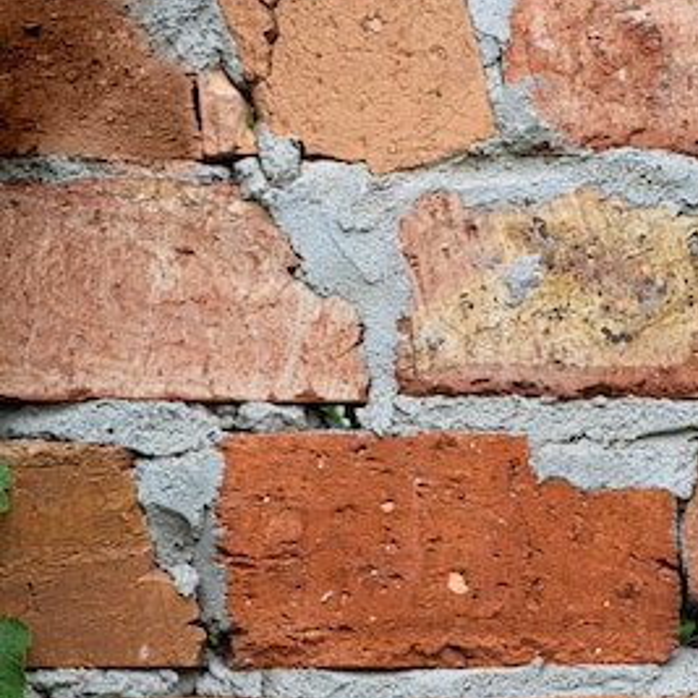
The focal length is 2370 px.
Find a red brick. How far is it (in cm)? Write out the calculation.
Pixel: (437, 558)
Edges: (223, 537), (673, 579)
Size in the image = √((673 - 223)² + (579 - 537)²) = 452 px
Actual size ≈ 24.1 cm
Distance from the camera = focal length · actual size / size in the image = 2370 · 24.1 / 452 = 126.4 cm
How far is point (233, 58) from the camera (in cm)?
126.5
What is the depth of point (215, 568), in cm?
125.8
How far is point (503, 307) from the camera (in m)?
1.267
